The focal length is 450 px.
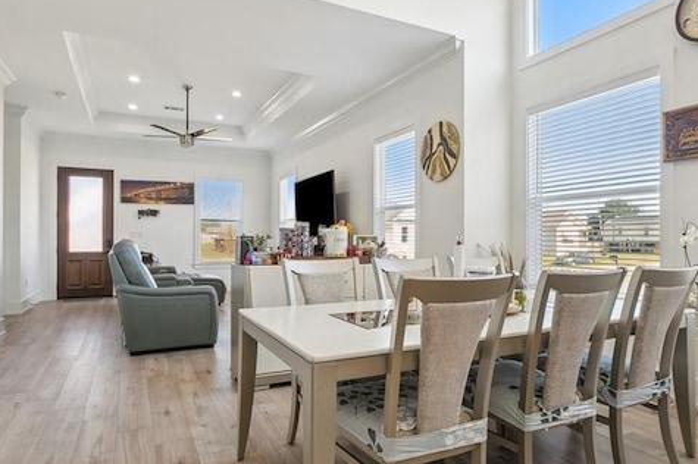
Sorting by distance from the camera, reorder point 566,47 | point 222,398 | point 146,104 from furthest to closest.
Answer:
point 146,104 → point 566,47 → point 222,398

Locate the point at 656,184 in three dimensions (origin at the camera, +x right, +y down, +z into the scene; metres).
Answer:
(2.18, -0.33, 3.20)

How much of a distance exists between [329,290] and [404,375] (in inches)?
28.5

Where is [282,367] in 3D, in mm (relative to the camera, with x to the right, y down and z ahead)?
(-517, 1067, 3491)

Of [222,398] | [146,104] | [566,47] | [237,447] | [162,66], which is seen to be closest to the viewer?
[237,447]

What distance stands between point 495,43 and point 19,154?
630 centimetres

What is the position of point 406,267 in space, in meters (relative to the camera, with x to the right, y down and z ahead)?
(0.37, 0.23, 2.88)

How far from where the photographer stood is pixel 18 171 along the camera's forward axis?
626cm

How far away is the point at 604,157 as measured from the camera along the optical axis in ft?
11.6

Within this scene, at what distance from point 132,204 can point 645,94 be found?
796cm

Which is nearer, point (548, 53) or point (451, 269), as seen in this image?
point (451, 269)

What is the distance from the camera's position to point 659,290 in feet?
6.42

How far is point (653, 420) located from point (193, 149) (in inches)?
327

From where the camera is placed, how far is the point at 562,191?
3.87 metres

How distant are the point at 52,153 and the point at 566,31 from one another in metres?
8.02

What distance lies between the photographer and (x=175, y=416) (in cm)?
279

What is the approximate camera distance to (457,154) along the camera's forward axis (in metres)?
4.16

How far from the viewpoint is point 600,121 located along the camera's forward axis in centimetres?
360

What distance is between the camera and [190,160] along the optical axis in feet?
28.9

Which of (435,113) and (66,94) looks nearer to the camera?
(435,113)

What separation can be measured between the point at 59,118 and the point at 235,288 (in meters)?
5.10

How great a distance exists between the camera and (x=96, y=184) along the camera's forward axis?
8201 millimetres

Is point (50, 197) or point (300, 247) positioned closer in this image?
point (300, 247)
